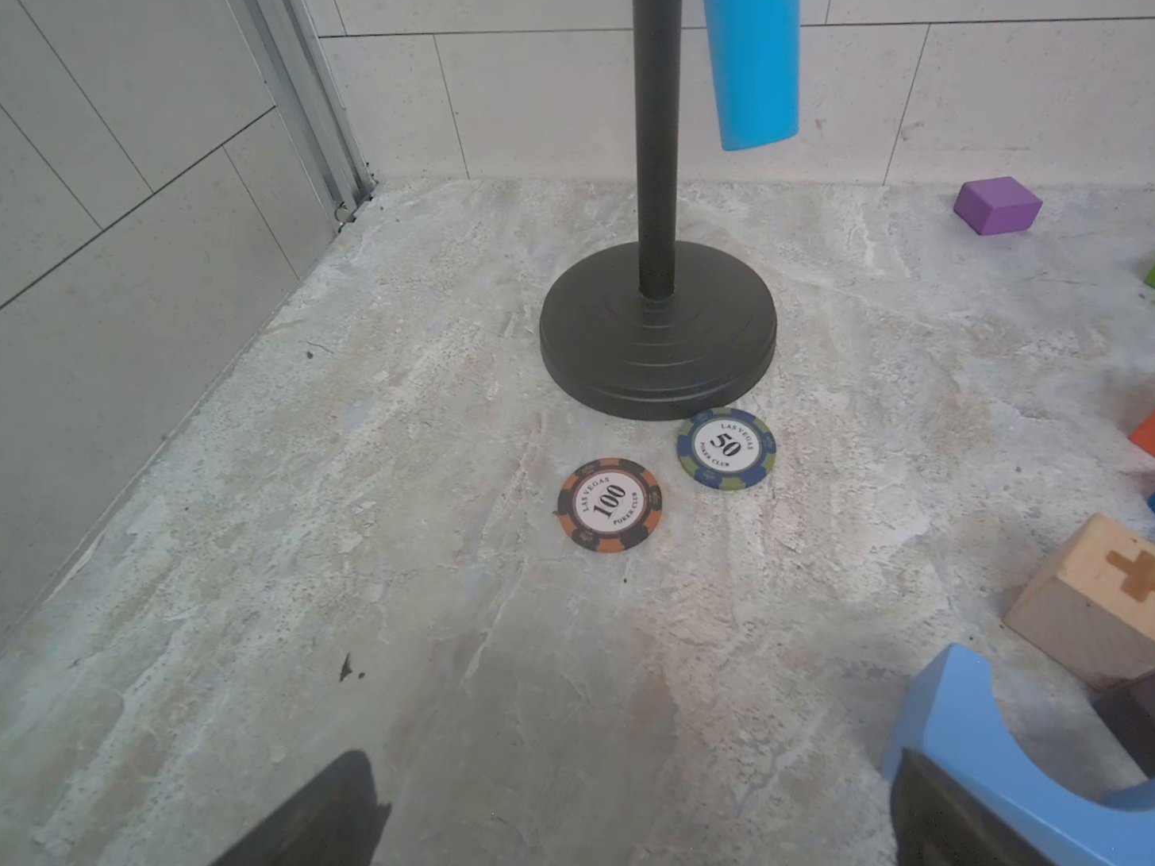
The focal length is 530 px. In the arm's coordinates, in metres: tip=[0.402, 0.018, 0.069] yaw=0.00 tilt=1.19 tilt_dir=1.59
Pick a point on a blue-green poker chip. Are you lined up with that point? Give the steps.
Blue-green poker chip: at (727, 446)
Spot straight below the gripper: (642, 828)
Offset right in the image ≈ 0.036 m
Offset up in the image ≈ 0.120 m
Image right, in the arm's axes = (cos(yaw), sin(yaw)) = (cos(0.00), sin(0.00)) = (1.000, 0.000)
Image up, in the arm's axes = (-sin(yaw), cos(yaw)) = (0.000, 1.000)
Move = offset right × image right + offset up × image up = 0.036 × (1.000, 0.000) + 0.120 × (0.000, 1.000) = (0.036, 0.120) m
New position = tip + move = (0.402, 0.018) + (0.036, 0.120) = (0.438, 0.138) m
Distance to move = √(0.036² + 0.120²) = 0.125 m
Lined up (within 0.02 m)? 0.125 ≥ 0.02, so no
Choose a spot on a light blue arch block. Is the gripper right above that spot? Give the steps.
Light blue arch block: at (1150, 846)
Spot straight below the gripper: (642, 828)
Offset right in the image ≈ 0.105 m
Offset up in the image ≈ -0.008 m
Image right, in the arm's axes = (cos(yaw), sin(yaw)) = (cos(0.00), sin(0.00)) = (1.000, 0.000)
Image up, in the arm's axes = (-sin(yaw), cos(yaw)) = (0.000, 1.000)
Move = offset right × image right + offset up × image up = 0.105 × (1.000, 0.000) + (-0.008) × (0.000, 1.000) = (0.105, -0.008) m
New position = tip + move = (0.402, 0.018) + (0.105, -0.008) = (0.507, 0.010) m
Distance to move = √(0.105² + (-0.008)²) = 0.105 m
Lined up (within 0.02 m)? 0.105 ≥ 0.02, so no
